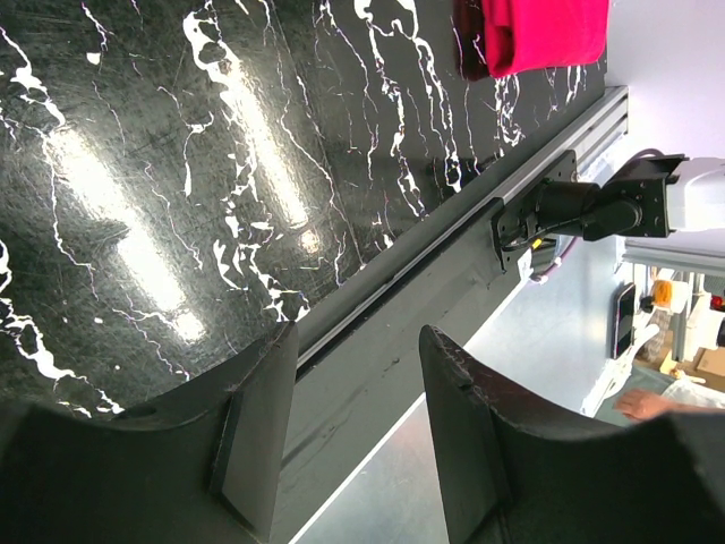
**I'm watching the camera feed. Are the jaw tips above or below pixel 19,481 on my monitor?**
Above

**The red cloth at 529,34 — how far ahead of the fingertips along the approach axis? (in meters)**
0.361 meters

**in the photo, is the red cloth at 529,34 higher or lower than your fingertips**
Higher

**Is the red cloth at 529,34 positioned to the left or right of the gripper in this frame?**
Right

